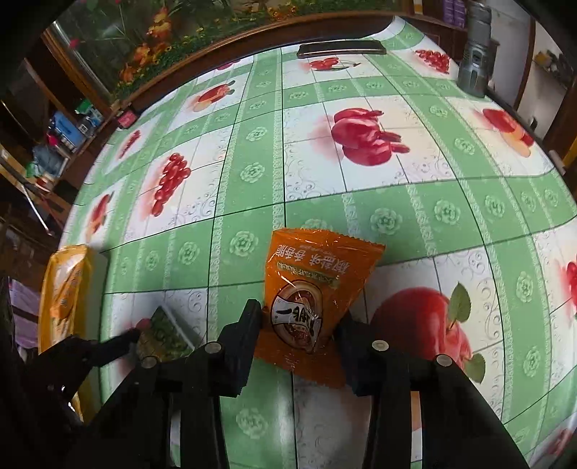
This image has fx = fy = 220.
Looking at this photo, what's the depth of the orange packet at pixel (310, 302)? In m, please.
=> 0.105 meters
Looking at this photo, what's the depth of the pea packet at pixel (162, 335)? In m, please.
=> 0.142 meters
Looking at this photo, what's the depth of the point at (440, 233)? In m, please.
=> 0.127 meters
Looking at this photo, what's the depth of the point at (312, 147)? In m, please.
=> 0.181 meters
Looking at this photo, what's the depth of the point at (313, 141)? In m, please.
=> 0.185 meters
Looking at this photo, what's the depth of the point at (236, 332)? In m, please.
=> 0.088 meters
